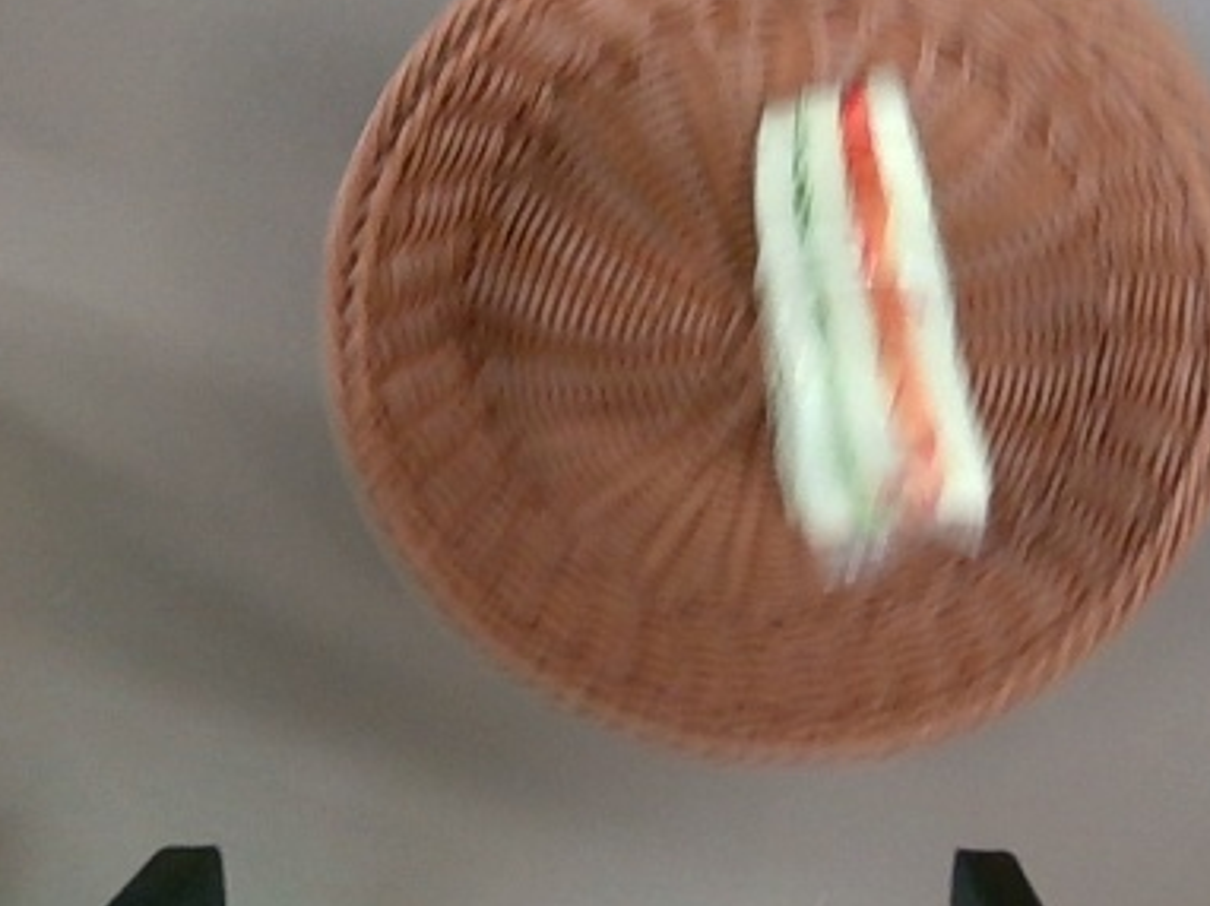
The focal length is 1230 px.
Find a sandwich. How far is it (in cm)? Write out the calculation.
Position in the image: (869, 324)
Endpoints: (764, 349), (952, 306)
Span in the image = √((952 − 764)² + (349 − 306)²) = 193 px
Real span ≈ 5.4 cm
Depth = focal length × real span / span in the image = 1230 × 5.4 / 193 = 34.4 cm
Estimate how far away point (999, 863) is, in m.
0.140
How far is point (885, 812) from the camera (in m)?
0.517
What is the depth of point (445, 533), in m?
0.429
